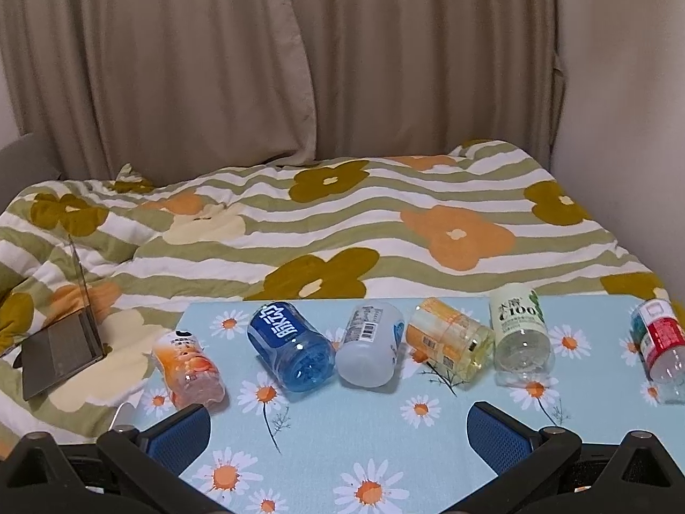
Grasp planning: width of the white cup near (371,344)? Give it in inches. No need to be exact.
2 in
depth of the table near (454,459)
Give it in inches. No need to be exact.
13 in
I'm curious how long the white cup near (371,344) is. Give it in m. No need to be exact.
0.09 m
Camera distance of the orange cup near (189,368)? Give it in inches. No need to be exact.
15 in
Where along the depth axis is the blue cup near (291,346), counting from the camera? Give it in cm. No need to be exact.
38 cm
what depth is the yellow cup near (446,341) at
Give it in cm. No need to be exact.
38 cm
